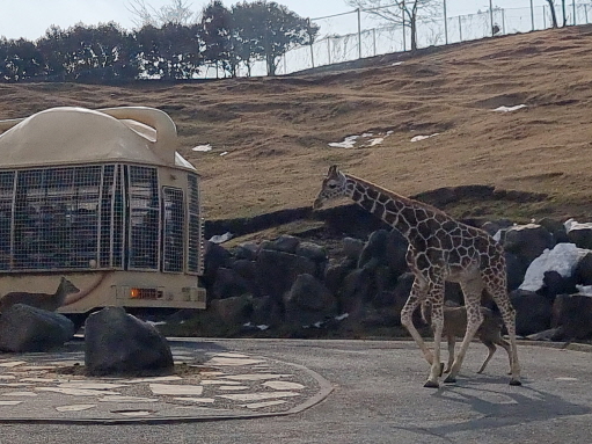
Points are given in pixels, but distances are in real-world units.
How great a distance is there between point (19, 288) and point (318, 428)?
39.5ft

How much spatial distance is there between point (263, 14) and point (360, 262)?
50.4 metres

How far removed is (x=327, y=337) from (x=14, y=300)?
21.3 ft

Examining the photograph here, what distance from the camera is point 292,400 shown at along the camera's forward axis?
40.6 feet

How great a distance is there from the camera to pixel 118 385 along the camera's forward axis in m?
13.5

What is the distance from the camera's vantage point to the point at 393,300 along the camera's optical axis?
24.5 metres

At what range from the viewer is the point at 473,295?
15.0 m

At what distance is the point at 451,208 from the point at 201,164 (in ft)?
65.7

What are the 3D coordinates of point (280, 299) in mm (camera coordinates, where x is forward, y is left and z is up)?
(25876, 330, -1709)

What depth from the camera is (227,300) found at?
25549 mm

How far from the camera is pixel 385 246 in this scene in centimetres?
2538

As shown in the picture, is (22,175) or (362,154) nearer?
(22,175)

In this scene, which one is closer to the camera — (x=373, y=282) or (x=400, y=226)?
(x=400, y=226)

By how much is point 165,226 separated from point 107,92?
44.4 metres

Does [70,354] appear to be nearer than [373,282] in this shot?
Yes

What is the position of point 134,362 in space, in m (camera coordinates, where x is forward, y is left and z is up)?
(14.46, 1.97, -1.71)

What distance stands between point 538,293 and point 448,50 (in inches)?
2018

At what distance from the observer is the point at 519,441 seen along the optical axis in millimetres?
9755

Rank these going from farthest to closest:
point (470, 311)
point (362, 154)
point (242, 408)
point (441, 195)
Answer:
1. point (362, 154)
2. point (441, 195)
3. point (470, 311)
4. point (242, 408)

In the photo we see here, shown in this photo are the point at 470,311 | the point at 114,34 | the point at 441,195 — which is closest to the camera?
the point at 470,311

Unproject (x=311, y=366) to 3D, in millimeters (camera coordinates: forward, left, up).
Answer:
(16112, -207, -1987)

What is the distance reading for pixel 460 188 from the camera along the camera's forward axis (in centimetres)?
3104

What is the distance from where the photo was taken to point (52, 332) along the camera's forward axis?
18.4 meters
